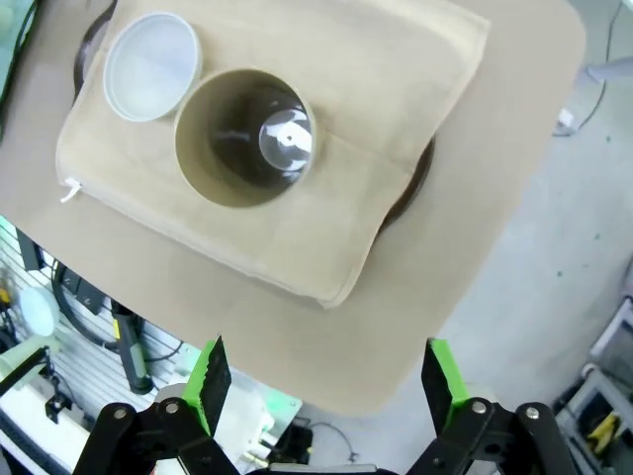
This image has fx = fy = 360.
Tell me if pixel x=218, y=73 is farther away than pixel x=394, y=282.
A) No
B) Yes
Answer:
A
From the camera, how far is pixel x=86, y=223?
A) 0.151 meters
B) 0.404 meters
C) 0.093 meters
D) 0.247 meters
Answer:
B
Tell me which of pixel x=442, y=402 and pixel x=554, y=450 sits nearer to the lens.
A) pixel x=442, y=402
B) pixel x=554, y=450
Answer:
B
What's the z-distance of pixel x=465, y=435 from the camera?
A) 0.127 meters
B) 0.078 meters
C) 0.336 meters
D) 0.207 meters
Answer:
B
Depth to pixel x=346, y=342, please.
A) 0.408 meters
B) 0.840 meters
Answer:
A
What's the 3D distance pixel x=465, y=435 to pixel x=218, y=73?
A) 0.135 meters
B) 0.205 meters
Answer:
B
